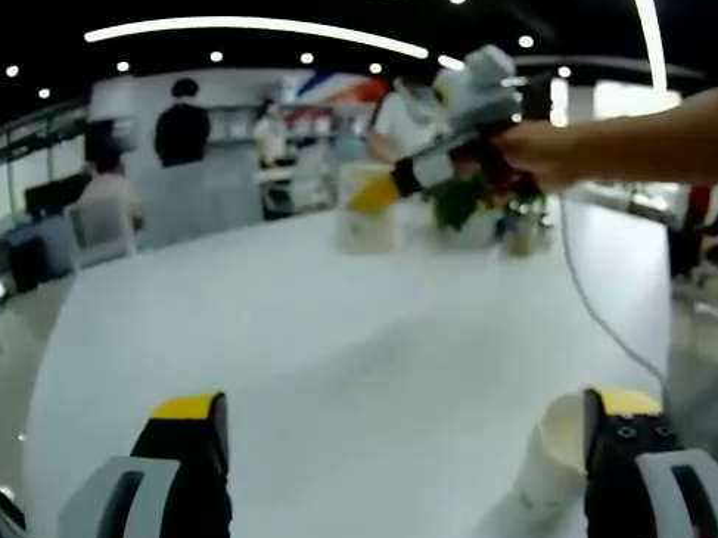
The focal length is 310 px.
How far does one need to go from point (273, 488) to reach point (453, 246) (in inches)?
28.75

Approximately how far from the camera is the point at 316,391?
0.35 m

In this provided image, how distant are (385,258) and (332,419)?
48.5cm

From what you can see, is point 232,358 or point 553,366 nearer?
point 553,366

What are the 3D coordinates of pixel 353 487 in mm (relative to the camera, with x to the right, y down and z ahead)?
(-12, 195, 233)

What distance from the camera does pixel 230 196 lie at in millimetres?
1048

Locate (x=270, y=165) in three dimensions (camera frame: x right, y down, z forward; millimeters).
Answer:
(-1196, -1343, 3897)

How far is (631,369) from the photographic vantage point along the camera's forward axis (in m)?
0.31

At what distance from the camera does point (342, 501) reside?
21.8 cm

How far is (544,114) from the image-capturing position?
5.211 ft

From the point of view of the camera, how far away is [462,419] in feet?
0.98

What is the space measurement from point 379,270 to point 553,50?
16.234ft

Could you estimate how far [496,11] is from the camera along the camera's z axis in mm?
2555

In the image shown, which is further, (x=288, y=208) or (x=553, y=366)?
(x=288, y=208)

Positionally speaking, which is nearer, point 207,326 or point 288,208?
point 207,326

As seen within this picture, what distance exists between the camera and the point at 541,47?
3269 millimetres

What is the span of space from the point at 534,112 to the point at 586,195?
1593 millimetres

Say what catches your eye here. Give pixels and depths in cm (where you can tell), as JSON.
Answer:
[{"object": "thin cable", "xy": [596, 316]}, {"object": "green plant", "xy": [463, 201], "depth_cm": 74.8}]
